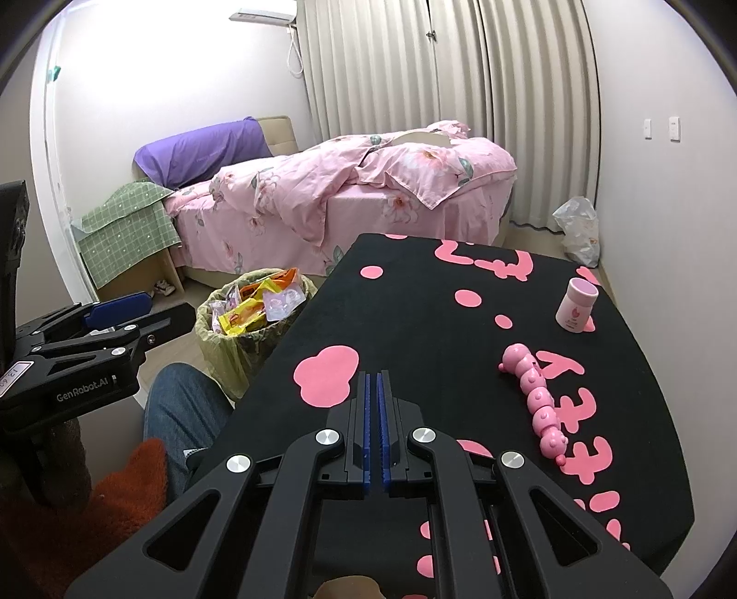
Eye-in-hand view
Input: Which of the spot at 438,208 or the spot at 248,349 is the shorter distance from the camera?
Output: the spot at 248,349
Input: So is the spot at 580,267 further from the camera than 0.38 metres, would you say? (yes/no)
Output: yes
Input: If I drew a straight line from the spot at 500,190 to the spot at 394,404, how long would it be?
Output: 1.135 metres
